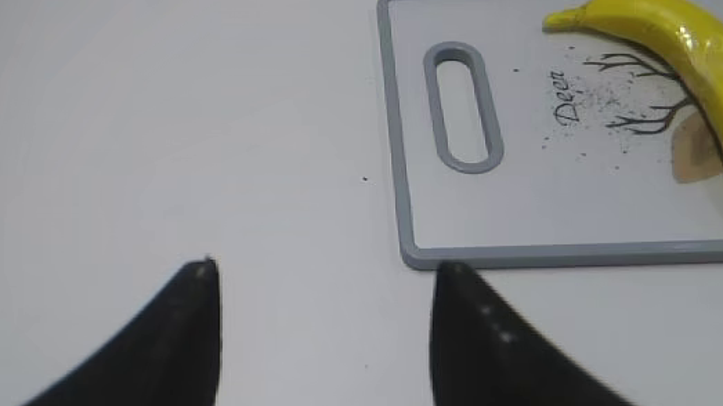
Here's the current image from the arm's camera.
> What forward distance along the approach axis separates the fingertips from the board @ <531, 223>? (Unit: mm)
238 millimetres along the approach axis.
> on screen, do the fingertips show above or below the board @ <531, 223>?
The fingertips appear below the board @ <531, 223> in the photo.
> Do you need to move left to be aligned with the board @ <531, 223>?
Nope
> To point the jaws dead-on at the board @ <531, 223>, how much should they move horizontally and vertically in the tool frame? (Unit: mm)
You'd move 118 millimetres right and 107 millimetres down.
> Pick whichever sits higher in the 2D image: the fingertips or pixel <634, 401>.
The fingertips are higher in the 2D image.
